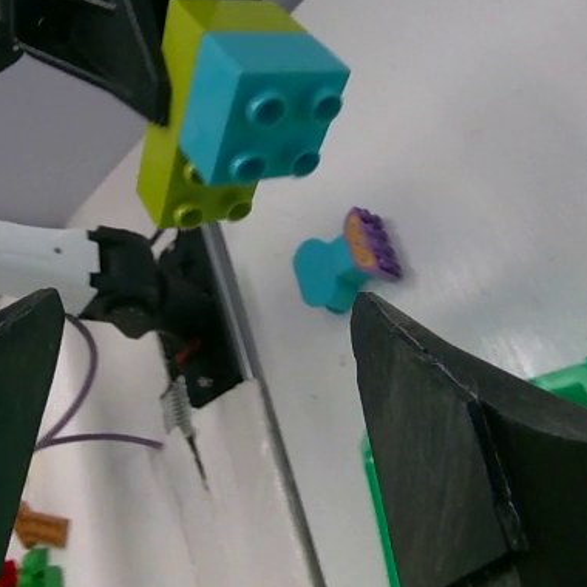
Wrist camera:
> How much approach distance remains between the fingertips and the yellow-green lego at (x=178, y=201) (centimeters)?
around 3.6 cm
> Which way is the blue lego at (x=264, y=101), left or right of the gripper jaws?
right
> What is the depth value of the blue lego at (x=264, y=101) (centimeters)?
around 13.3 cm
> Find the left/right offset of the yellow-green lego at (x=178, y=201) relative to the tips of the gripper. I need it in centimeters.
left 0.9 cm
